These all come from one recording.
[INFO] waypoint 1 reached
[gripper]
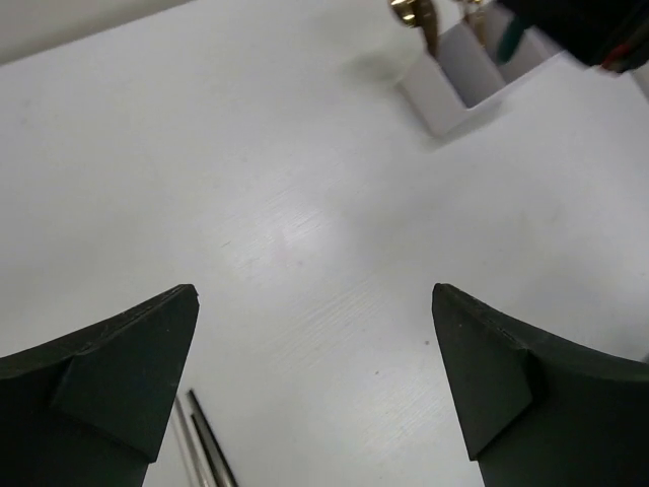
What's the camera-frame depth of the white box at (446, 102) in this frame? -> The camera's distance to the white box at (446, 102) comes out to 46.8 cm.
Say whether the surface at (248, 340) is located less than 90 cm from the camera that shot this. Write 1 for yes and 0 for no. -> 1
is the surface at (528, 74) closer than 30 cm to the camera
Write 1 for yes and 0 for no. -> 0
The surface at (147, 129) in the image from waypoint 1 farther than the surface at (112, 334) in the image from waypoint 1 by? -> The distance from the camera to the surface at (147, 129) in the image from waypoint 1 minus the distance to the surface at (112, 334) in the image from waypoint 1 comes out to 32.8 cm.
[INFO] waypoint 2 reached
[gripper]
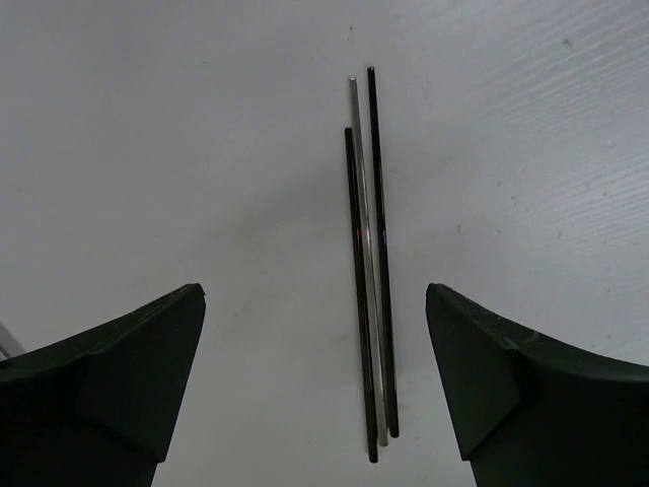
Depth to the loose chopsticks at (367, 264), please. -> The loose chopsticks at (367, 264) are at a depth of 22.6 cm.
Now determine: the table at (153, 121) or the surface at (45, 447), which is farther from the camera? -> Measured from the camera, the farther of the table at (153, 121) and the surface at (45, 447) is the table at (153, 121).
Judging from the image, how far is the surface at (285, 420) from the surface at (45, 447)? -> From the surface at (285, 420) to the surface at (45, 447) it is 24.2 cm.
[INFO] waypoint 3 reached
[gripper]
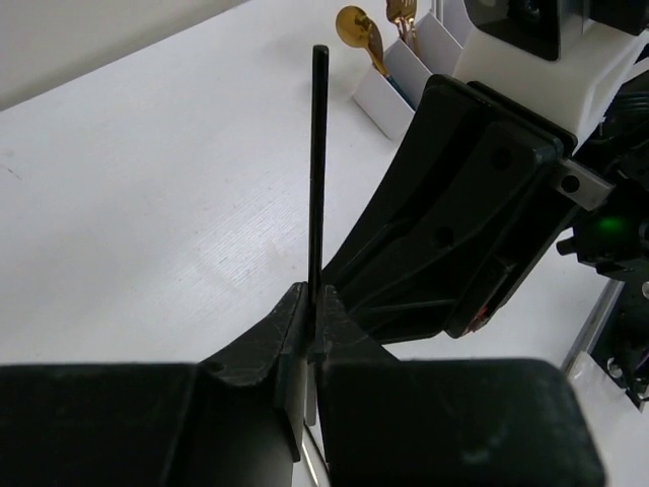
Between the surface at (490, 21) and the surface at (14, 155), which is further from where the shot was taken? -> Depth comparison of the surface at (14, 155) and the surface at (490, 21): the farther is the surface at (14, 155).
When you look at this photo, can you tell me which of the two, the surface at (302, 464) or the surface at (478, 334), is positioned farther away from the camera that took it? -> Of the surface at (302, 464) and the surface at (478, 334), the camera is farther from the surface at (478, 334).
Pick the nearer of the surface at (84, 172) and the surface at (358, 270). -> Looking at the surface at (84, 172) and the surface at (358, 270), the camera sits closer to the surface at (358, 270).
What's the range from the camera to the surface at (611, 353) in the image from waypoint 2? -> The photo places the surface at (611, 353) in the image from waypoint 2 at a depth of 21.7 cm.
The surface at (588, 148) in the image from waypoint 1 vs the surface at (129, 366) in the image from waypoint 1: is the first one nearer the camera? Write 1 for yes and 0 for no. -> 0
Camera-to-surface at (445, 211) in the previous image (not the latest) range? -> Measured from the camera, the surface at (445, 211) in the previous image (not the latest) is 20.5 cm away.
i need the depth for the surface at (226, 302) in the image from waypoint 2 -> Looking through the camera, the surface at (226, 302) in the image from waypoint 2 is about 25.9 cm away.
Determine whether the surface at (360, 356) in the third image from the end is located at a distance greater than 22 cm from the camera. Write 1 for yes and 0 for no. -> 1
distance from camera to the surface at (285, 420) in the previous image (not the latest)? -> From where the picture was taken, the surface at (285, 420) in the previous image (not the latest) is about 29.1 cm away.
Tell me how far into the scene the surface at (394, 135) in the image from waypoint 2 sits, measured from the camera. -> From the look of it, the surface at (394, 135) in the image from waypoint 2 is 19.5 cm from the camera.
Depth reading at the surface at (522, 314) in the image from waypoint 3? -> Measured from the camera, the surface at (522, 314) in the image from waypoint 3 is 57.4 cm away.
